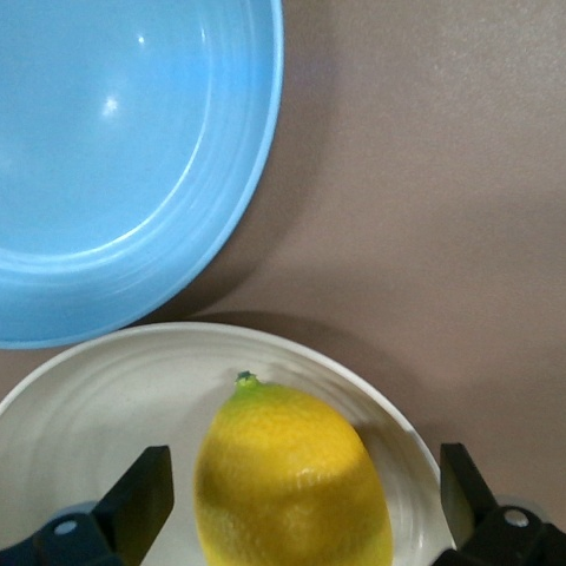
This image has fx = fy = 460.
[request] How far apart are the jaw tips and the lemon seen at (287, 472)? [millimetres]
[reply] I'd put it at 24 mm.
